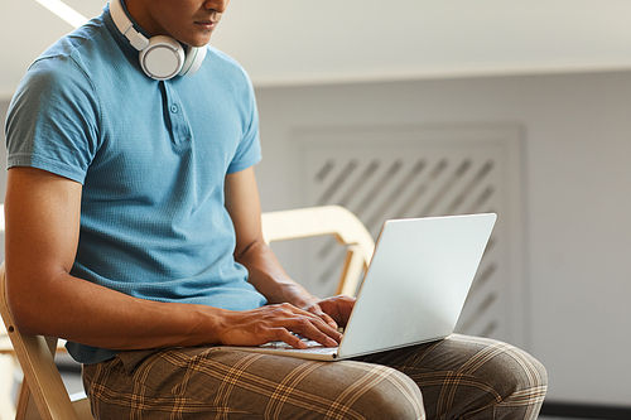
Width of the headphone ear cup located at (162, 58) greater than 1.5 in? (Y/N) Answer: Y
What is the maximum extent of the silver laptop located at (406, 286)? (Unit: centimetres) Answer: 35.0 cm
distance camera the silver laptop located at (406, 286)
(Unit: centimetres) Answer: 141.6 cm
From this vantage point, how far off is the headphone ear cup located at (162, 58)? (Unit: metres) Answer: 1.574 m
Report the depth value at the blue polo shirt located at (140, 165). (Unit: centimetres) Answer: 153.6 cm
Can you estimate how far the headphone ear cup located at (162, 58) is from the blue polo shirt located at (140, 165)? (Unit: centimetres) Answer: 18.0 cm
